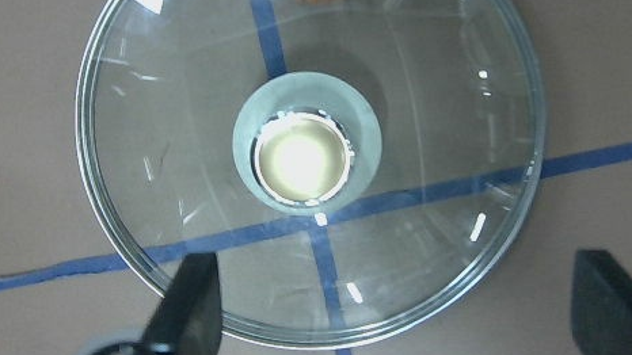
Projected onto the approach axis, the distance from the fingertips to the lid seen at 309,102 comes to 13cm.
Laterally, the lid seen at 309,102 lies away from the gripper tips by 3cm left.
